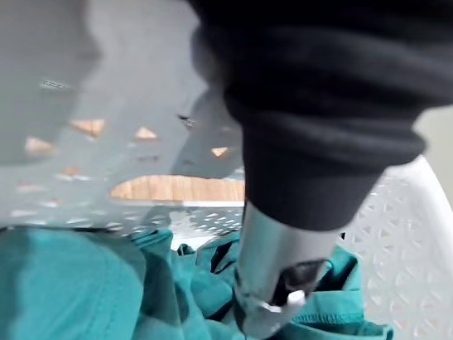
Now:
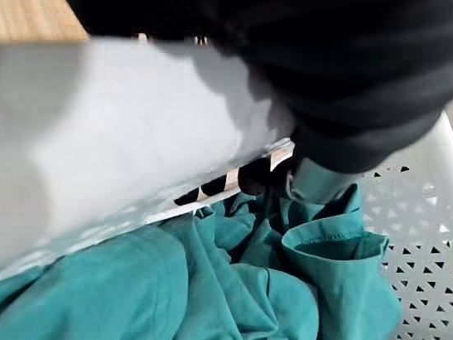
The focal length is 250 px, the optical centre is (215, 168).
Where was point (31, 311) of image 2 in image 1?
out of view
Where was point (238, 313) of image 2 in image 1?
out of view
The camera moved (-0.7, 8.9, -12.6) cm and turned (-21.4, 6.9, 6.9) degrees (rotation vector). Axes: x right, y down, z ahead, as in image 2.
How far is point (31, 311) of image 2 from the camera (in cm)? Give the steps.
In image 1: out of view, so can't triangulate
Estimated depth ≈ 9.2 cm
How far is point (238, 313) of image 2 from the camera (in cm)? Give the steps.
In image 1: out of view, so can't triangulate
Estimated depth ≈ 12.3 cm
